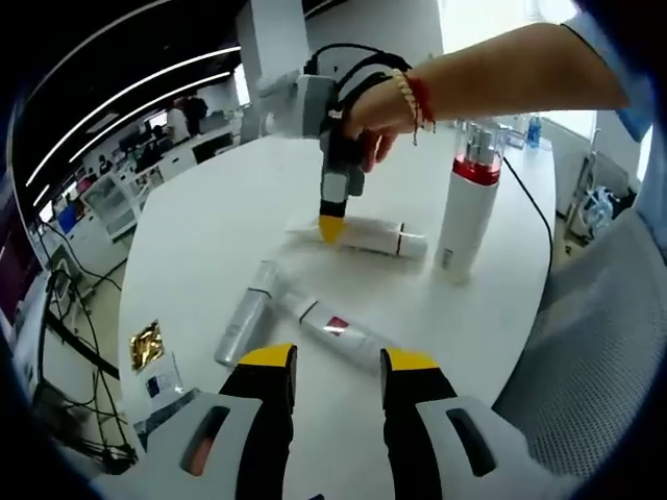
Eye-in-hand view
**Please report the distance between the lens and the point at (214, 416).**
~4.7 cm

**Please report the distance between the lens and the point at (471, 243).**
~17.9 cm

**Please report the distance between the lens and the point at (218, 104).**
~340.4 cm

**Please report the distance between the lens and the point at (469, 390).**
~13.2 cm

